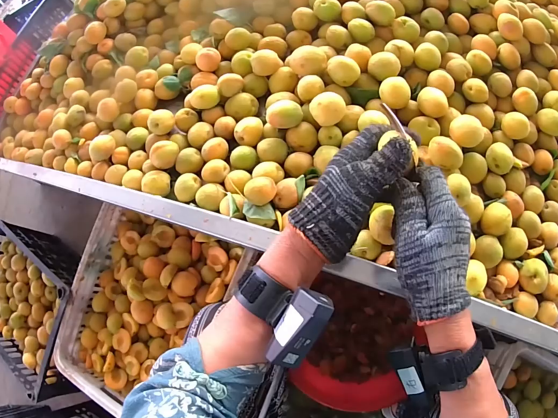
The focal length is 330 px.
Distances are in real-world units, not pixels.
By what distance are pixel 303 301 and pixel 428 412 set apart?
0.184 m

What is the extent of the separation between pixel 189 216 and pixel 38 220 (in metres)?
1.032

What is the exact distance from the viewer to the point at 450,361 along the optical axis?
22.8cm

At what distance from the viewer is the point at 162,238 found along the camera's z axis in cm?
64.9

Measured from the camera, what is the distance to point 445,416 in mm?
235

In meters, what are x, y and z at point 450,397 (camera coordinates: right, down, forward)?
(0.158, 0.162, 0.233)

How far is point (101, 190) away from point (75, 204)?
2.009 ft

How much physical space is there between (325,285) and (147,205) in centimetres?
41.0

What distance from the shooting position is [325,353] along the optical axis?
0.611 metres

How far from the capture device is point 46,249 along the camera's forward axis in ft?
2.632

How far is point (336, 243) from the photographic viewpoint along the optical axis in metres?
0.277

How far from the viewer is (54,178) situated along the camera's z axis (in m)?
0.478

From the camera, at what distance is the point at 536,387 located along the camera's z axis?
47.4cm

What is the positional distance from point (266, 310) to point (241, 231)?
125mm

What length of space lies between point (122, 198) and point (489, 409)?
0.506 meters

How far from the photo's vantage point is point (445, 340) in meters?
0.233

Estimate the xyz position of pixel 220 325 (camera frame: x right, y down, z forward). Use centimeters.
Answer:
(-5.5, 10.8, 29.1)

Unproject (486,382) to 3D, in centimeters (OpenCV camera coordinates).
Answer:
(18.6, 14.2, 21.8)
